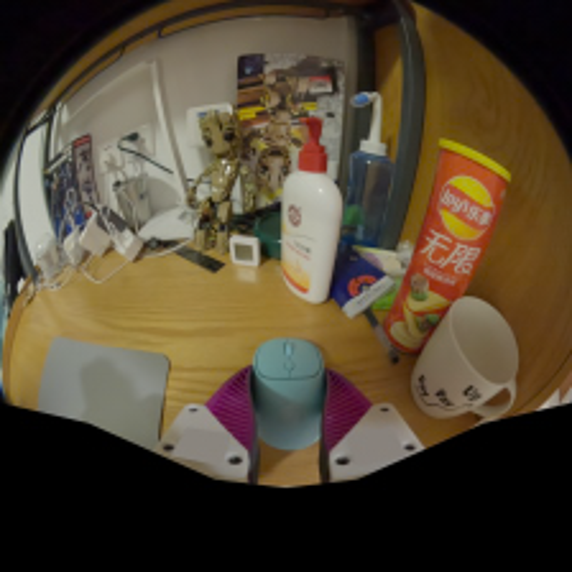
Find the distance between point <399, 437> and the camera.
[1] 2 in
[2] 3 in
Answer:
2
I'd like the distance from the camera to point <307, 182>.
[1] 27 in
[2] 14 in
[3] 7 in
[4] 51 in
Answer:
3
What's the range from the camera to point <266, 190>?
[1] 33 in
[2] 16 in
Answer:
2
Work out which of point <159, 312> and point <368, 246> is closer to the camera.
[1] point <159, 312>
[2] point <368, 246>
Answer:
1
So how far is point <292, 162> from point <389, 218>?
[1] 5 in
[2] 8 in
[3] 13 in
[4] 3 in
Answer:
2
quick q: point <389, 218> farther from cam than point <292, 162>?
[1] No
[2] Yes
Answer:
1
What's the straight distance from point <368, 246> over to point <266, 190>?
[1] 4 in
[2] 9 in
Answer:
2
